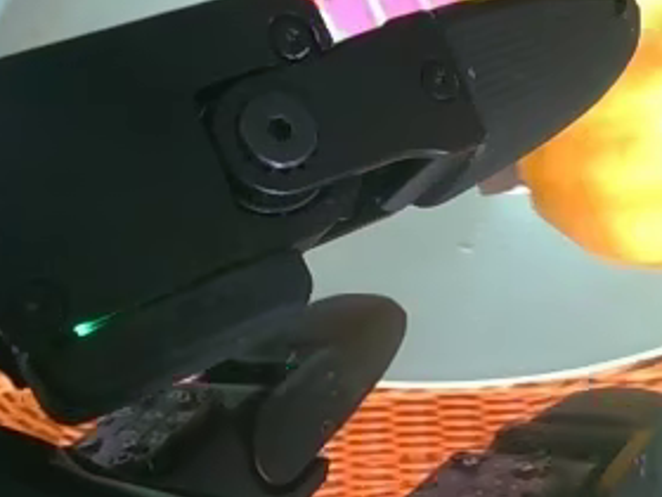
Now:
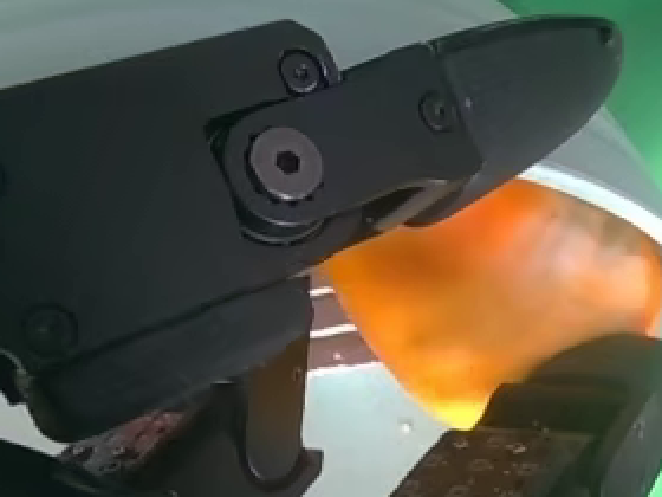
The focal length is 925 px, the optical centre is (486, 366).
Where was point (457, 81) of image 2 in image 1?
on the gripper
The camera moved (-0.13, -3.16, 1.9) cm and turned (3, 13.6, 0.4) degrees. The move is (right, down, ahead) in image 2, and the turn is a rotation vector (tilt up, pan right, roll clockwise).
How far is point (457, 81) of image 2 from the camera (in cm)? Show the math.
Match in image 1: it moves with the camera, so can't triangulate
Estimated depth ≈ 9.2 cm
